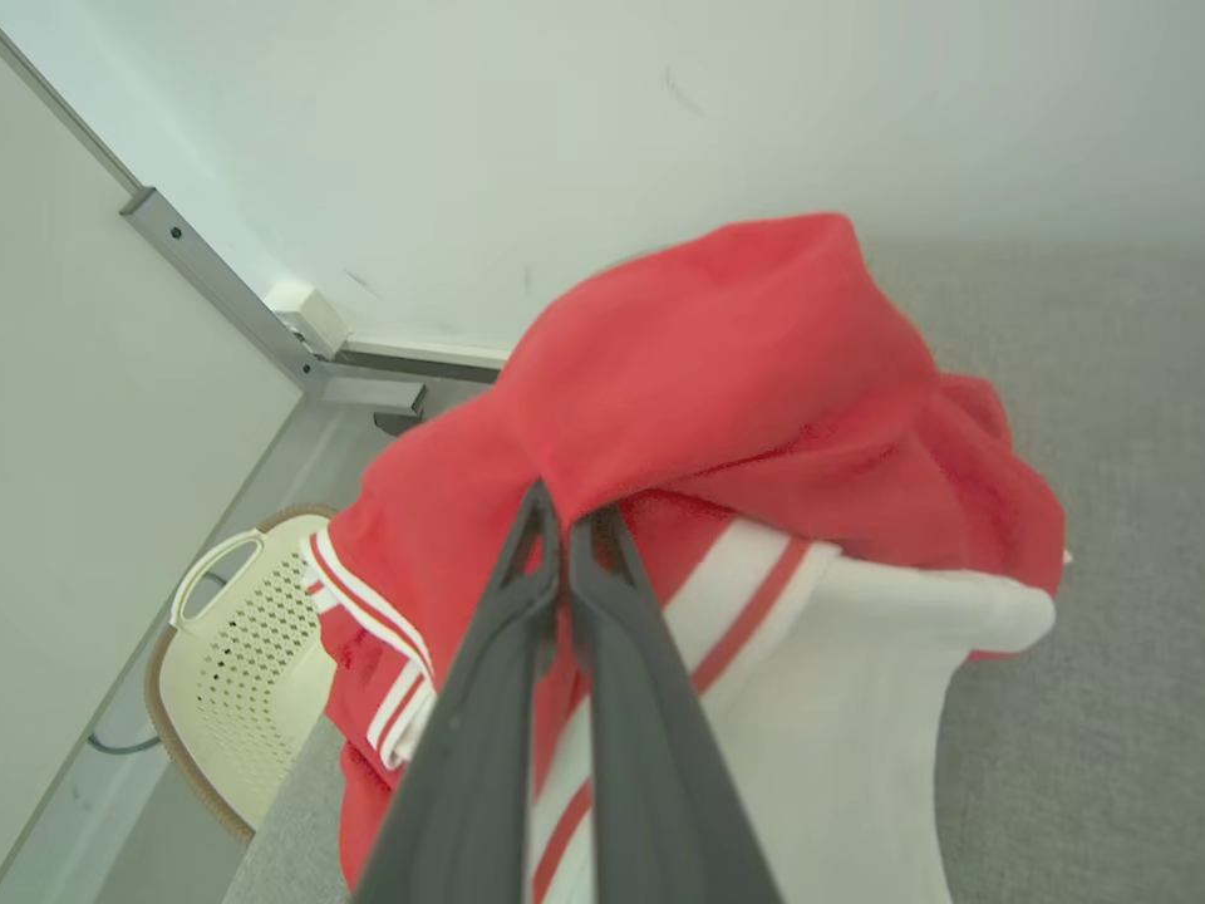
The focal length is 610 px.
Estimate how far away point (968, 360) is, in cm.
23.6
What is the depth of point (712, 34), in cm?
37.2
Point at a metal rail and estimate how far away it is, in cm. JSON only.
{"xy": [219, 284], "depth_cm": 69.5}
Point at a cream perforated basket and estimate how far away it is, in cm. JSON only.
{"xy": [249, 667], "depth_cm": 66.5}
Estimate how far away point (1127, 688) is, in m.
0.158
